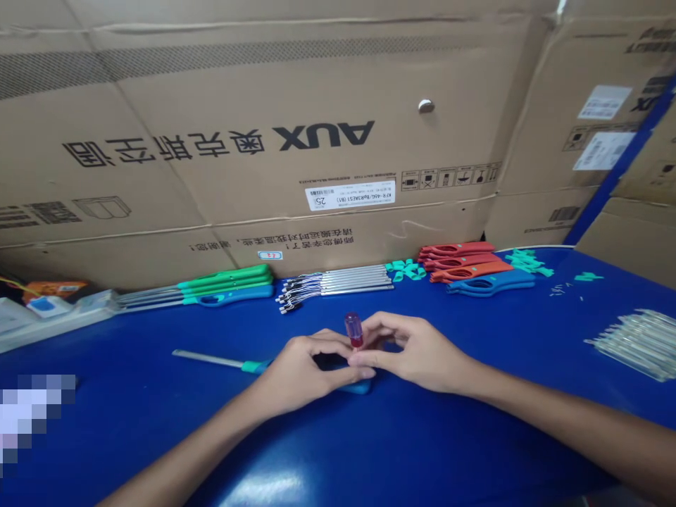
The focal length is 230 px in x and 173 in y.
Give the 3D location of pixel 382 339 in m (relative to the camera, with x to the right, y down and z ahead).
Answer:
(0.054, 0.133, 0.260)

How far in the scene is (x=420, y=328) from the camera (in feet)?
0.674

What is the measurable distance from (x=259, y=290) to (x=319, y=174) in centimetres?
29.2

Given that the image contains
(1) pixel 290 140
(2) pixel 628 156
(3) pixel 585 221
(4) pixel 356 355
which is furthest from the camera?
(3) pixel 585 221

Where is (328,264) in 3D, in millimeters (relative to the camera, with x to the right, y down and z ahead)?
(-18, 32, 479)

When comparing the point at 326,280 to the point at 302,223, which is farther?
the point at 326,280

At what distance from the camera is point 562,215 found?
444 mm

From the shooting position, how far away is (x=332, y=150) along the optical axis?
0.317m

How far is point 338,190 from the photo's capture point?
0.360 m

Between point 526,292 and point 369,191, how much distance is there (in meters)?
0.347

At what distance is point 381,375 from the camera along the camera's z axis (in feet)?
0.832

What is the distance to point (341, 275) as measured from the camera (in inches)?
18.09

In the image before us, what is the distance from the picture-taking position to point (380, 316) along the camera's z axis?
225 mm

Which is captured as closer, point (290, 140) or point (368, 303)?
point (290, 140)

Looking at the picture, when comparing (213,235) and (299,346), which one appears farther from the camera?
(213,235)

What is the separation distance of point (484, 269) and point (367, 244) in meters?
0.224

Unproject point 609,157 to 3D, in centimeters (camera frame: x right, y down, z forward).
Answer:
(48.6, -22.7, 36.1)

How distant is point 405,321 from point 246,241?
1.090ft

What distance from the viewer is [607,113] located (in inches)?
12.32

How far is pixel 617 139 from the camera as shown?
33.9cm

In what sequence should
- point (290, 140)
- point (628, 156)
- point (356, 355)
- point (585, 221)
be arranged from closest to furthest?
1. point (356, 355)
2. point (290, 140)
3. point (628, 156)
4. point (585, 221)

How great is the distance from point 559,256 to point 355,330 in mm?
519

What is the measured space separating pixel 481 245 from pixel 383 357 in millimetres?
385
